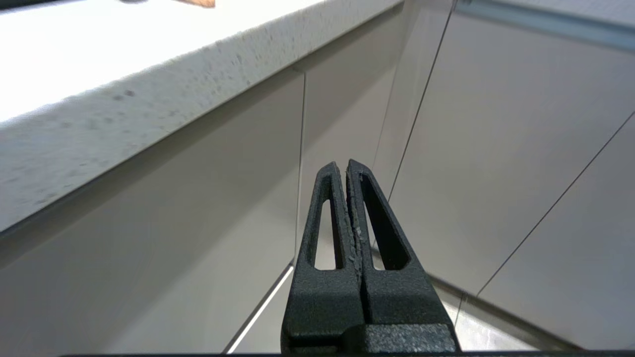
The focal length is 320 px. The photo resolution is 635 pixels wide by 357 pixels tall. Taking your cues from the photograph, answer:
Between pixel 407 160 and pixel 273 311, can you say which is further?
pixel 407 160

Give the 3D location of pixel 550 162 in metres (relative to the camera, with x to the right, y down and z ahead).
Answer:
(0.448, -0.037, 0.610)

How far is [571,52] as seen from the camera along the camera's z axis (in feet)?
1.638

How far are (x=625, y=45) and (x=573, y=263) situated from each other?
1.553 feet

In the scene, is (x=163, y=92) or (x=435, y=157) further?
(x=435, y=157)

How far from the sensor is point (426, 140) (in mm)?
720

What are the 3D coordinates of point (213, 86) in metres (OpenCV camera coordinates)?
(-0.068, -0.062, 0.210)

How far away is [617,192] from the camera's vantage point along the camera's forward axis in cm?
58.1

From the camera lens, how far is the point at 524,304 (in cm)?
86.1

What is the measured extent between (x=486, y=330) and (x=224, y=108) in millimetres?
993

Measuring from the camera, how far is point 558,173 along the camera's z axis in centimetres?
61.5

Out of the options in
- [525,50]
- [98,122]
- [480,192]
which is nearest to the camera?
[98,122]

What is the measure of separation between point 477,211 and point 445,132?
221mm

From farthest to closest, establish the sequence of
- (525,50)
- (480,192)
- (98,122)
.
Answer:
(480,192)
(525,50)
(98,122)

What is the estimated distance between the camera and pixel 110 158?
0.167 m

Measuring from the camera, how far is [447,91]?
634 mm

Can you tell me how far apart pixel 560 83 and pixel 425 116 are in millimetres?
236

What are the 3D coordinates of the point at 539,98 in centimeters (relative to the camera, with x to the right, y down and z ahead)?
(39.1, -14.7, 55.9)

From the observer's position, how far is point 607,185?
1.914 ft

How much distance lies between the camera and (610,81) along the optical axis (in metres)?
0.495

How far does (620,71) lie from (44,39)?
2.257 ft

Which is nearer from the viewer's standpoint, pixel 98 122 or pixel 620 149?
pixel 98 122

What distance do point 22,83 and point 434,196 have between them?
78.8cm
